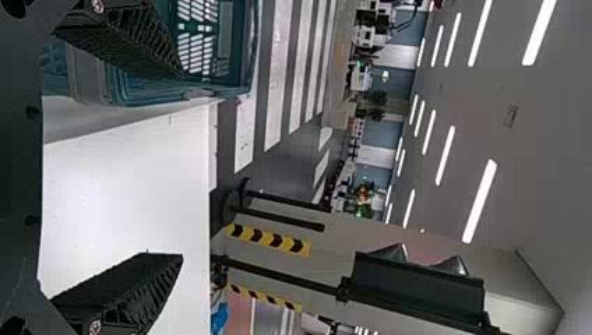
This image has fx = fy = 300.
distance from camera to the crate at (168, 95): 33 centimeters
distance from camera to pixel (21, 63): 12 centimeters
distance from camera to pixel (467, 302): 164 centimeters
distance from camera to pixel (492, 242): 344 centimeters
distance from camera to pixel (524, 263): 271 centimeters
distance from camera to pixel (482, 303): 162 centimeters
